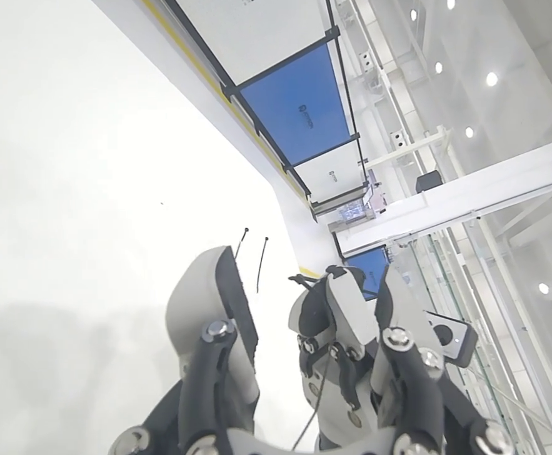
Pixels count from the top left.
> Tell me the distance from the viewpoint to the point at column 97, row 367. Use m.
0.18 meters
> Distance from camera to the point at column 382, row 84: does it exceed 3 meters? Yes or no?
Yes
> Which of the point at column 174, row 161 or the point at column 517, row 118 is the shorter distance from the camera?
The point at column 174, row 161
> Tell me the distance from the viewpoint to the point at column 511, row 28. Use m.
3.07 meters
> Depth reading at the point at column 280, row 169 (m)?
3.34 meters
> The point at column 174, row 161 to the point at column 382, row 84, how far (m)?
5.13 meters
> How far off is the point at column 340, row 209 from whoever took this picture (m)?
4.16 meters
